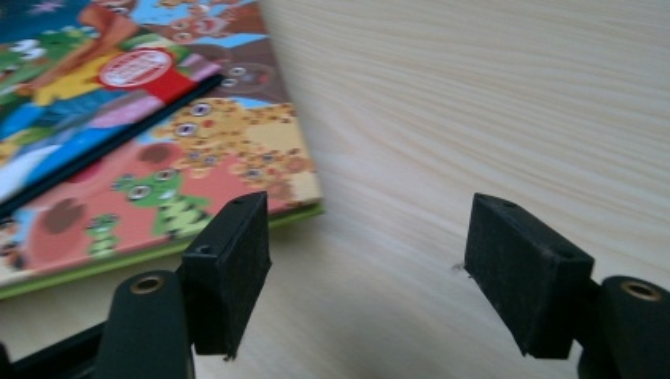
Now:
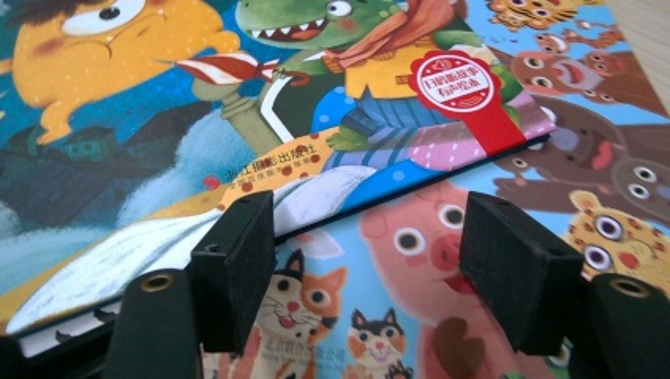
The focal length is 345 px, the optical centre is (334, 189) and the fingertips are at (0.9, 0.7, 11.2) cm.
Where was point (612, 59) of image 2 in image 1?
[240, 9]
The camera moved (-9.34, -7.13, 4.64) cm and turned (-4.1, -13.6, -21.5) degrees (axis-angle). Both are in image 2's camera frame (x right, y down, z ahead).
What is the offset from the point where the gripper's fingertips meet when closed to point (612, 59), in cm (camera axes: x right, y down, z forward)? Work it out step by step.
Match in image 1: (240, 9)
Lens distortion: small
Without the rotation = (240, 9) rotated by (4.1, 13.6, 21.5) degrees = (399, -28)
Disparity in x = 399 - 612 = -213 px
Pixels from centre = 399 - 334 = 65 px
Depth = (focal length × move right - pixels from centre × move ahead) / disparity = (345 × (-9.34) - 65 × 4.64) / (-213) = (-3222.3 - 301.6) / (-213) = -3523.9 / (-213) = 16.5 cm
Right of the camera = (x - centre x) × depth / focal length = (612 - 334) × 16.5 / 345 = 13.3 cm
Down from the camera = (y - centre y) × depth / focal length = (59 - 189) × 16.5 / 345 = -6.2 cm
From the fingertips = (right, down, depth) - fingertips = (13.3, -6.2, 16.5) - (0.9, 0.7, 11.2) = (12.4, -6.9, 5.3) cm
Would the fingertips close on that exact spot? no
